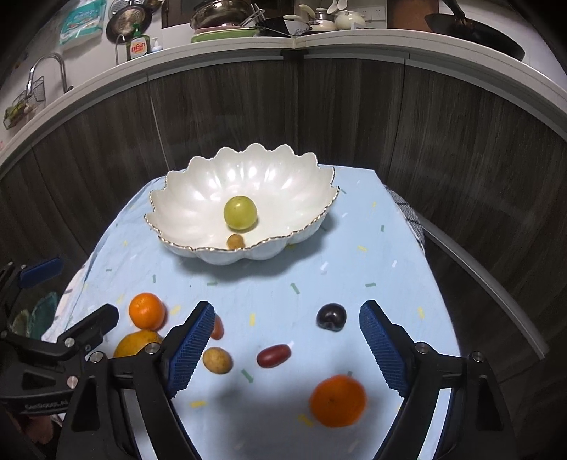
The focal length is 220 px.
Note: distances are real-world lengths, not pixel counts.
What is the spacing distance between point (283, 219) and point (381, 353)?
0.266 metres

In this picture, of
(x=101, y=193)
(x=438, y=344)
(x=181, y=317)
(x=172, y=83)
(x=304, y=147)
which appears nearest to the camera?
(x=438, y=344)

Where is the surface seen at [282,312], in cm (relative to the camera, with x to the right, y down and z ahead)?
(-0.4, 7.3, 22.5)

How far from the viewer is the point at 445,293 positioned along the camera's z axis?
1.321 feet

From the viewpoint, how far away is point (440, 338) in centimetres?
17.8

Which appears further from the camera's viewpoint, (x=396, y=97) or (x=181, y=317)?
(x=396, y=97)

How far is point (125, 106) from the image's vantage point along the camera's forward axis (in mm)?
352

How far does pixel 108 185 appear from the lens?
1.468ft

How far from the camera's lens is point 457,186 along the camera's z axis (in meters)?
0.300

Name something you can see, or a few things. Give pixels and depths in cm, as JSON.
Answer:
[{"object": "mandarin", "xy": [337, 400], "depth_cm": 12.9}, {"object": "dark plum", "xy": [330, 317], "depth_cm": 19.7}, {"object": "mango", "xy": [136, 343], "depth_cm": 15.9}, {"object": "bowl", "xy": [198, 197], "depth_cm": 36.5}, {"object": "red grape", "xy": [274, 356], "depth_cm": 17.9}, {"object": "small yellow-brown fruit", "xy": [217, 359], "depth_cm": 16.9}]

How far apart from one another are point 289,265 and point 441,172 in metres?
0.336

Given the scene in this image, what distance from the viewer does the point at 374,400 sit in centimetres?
14.8

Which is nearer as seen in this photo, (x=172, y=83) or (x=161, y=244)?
(x=161, y=244)

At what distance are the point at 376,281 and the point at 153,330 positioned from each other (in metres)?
0.269

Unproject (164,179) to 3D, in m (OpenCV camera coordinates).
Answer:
(-0.292, -0.156, 0.448)

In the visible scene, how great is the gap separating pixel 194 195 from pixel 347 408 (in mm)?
380

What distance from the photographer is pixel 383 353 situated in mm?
79

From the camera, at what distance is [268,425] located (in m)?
0.140
